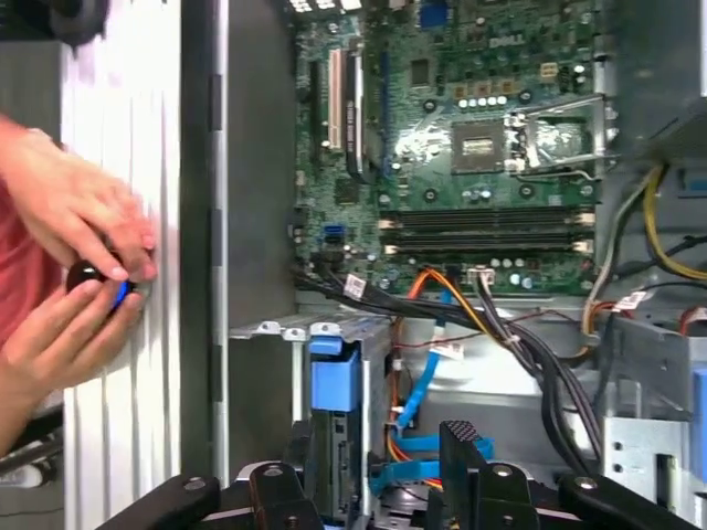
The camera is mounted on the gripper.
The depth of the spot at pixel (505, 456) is 36 centimeters.
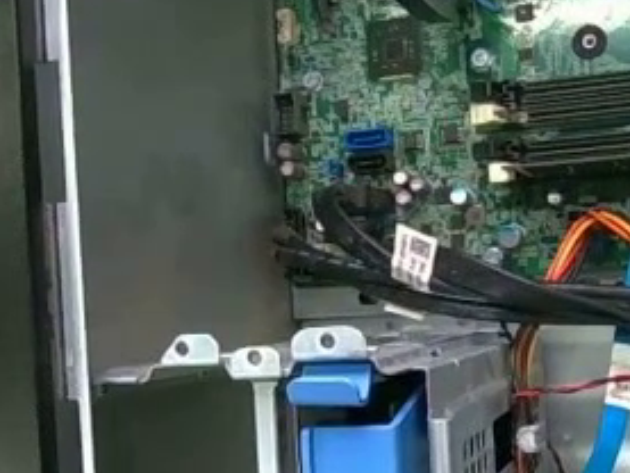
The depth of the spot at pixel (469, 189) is 33 centimeters.
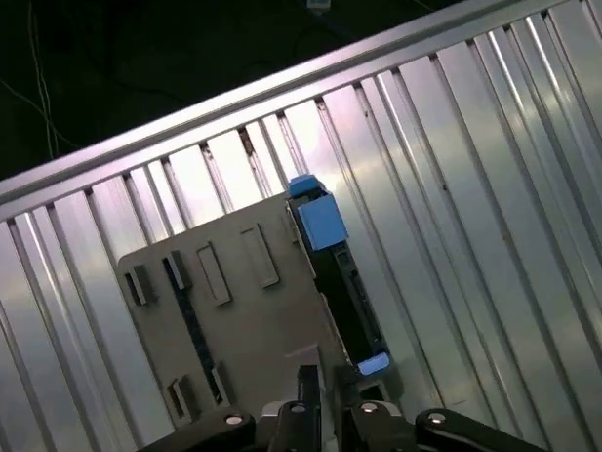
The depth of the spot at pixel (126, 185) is 38 centimeters.
